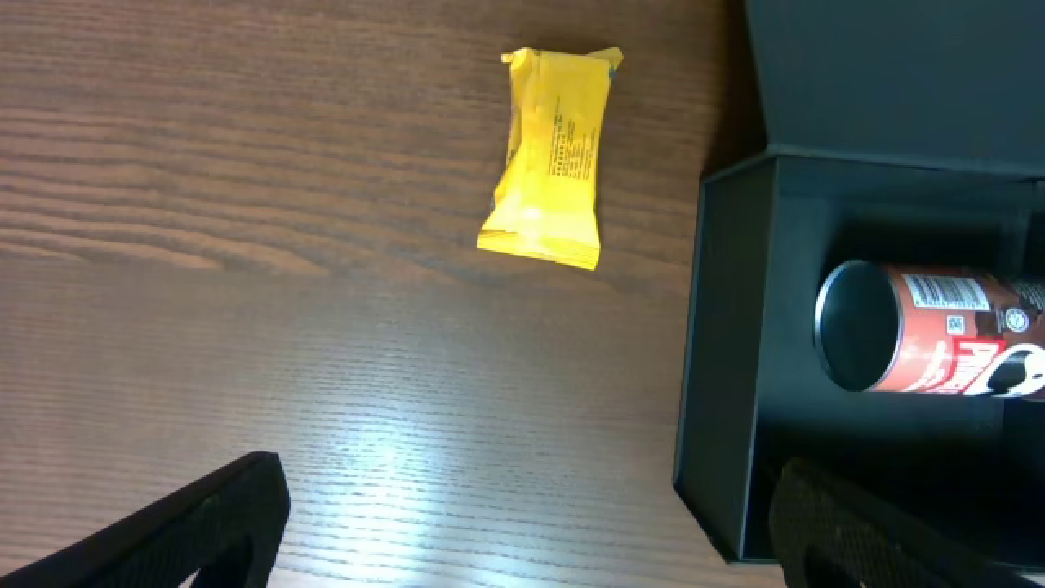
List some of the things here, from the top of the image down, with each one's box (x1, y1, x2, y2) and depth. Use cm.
1. black box: [674, 0, 1045, 570], 22.7 cm
2. yellow snack packet: [477, 47, 622, 270], 27.2 cm
3. red cylindrical can: [815, 261, 1045, 399], 25.8 cm

